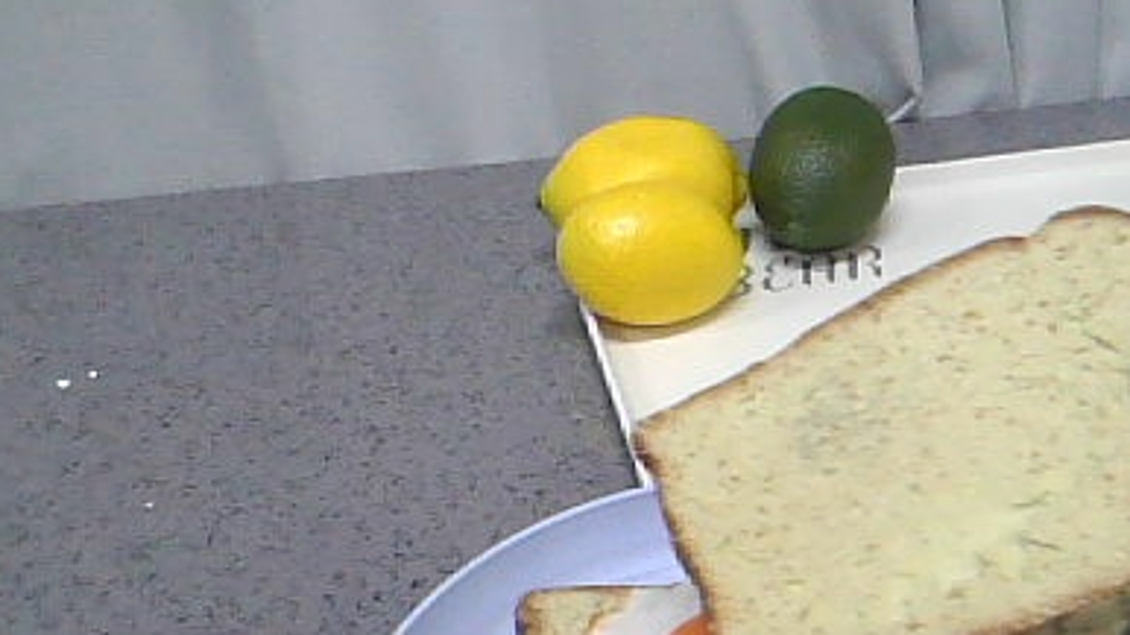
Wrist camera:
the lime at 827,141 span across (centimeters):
6.4
